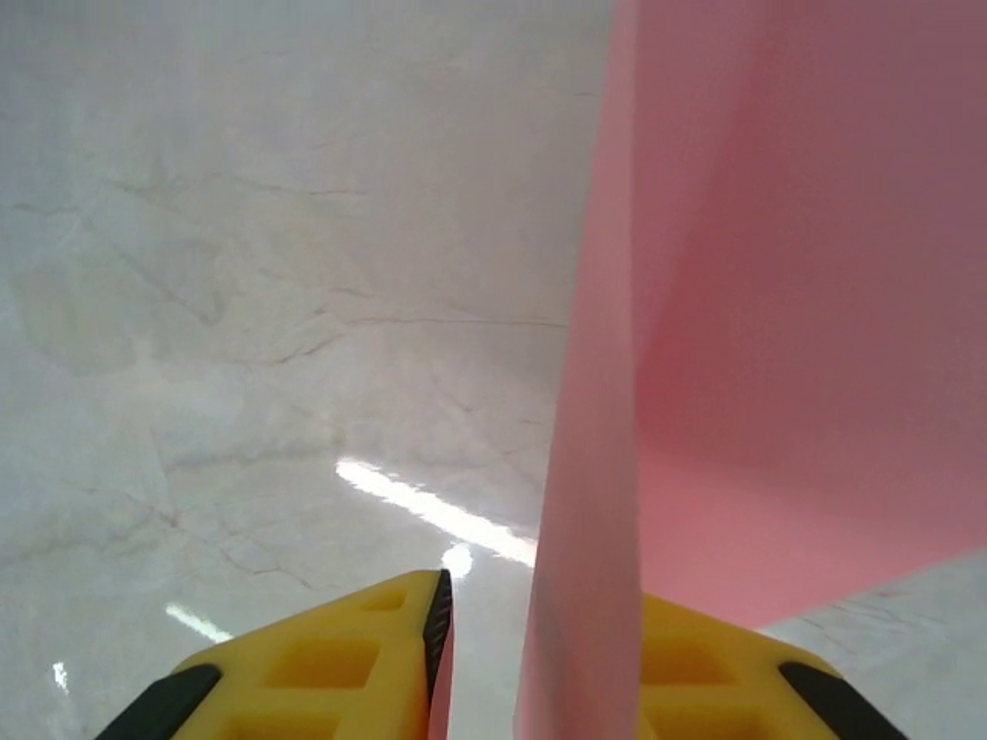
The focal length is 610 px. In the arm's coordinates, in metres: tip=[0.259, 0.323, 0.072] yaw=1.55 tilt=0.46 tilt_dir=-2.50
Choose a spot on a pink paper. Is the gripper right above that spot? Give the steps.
Pink paper: pixel (776, 363)
Spot straight below the gripper: (563, 492)
Gap right in the image ≈ 0.044 m
Gap up in the image ≈ 0.033 m
Image right, in the arm's axes = (cos(yaw), sin(yaw)) = (cos(1.55), sin(1.55)) = (0.021, 1.000)
Image up, in the arm's axes = (-sin(yaw), cos(yaw)) = (-1.000, 0.021)
Move = gap right * image right + gap up * image up = 0.044 * (0.021, 1.000) + 0.033 * (-1.000, 0.021) = (-0.032, 0.045) m
Goal = tip + move = (0.259, 0.323) + (-0.032, 0.045) = (0.227, 0.368) m
Length of the move = sqrt((-0.032)^2 + 0.045^2) = 0.055 m
Lined up (within 0.02 m)? 0.055 >= 0.02, so no
